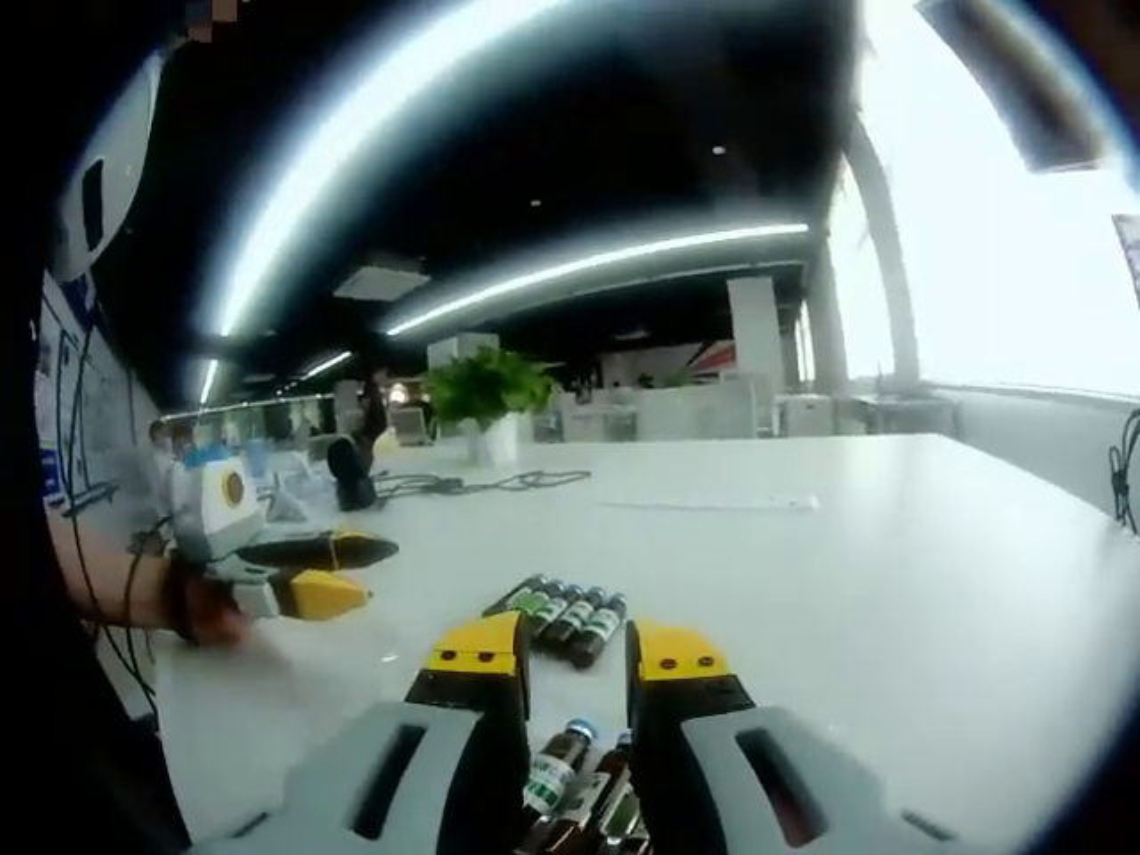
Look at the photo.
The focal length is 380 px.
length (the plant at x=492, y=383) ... 294mm
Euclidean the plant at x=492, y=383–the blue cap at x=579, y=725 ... 850mm
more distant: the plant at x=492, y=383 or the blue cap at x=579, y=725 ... The plant
